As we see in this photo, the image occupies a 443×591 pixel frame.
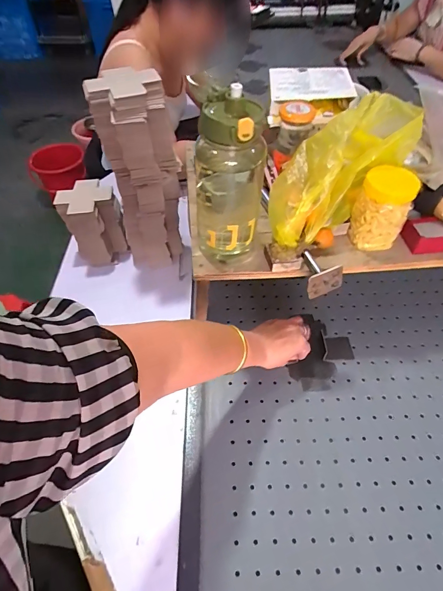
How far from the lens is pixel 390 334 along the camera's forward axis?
0.654m

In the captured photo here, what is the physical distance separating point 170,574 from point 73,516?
0.154 m

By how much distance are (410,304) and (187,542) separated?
57.2cm

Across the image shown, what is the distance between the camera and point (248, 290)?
71.6cm

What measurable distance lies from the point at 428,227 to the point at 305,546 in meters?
0.512

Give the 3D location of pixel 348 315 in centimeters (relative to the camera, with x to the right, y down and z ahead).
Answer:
(24.8, 4.0, 68.3)

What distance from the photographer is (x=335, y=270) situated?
1.562 feet

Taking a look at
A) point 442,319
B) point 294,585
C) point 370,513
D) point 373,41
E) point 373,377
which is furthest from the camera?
point 373,41

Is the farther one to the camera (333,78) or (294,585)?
(333,78)

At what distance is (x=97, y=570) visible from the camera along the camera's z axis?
1.462ft

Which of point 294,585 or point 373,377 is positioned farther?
point 373,377

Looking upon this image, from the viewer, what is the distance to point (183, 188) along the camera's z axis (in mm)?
701

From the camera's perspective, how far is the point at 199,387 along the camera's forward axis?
1.932 ft

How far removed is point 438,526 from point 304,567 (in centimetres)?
18.9

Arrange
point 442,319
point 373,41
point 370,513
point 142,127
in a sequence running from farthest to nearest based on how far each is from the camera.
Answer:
point 373,41, point 442,319, point 142,127, point 370,513

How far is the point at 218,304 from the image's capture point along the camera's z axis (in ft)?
2.300

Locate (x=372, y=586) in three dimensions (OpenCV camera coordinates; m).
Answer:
(0.184, 0.355, 0.426)

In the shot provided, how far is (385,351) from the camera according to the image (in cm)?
63.0

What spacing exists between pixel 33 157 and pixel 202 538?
2561mm

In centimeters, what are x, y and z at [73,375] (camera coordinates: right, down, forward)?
(-8.4, 4.5, 19.8)

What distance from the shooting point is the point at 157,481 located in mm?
507

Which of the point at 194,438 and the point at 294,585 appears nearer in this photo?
the point at 294,585

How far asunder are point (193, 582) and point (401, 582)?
0.254m
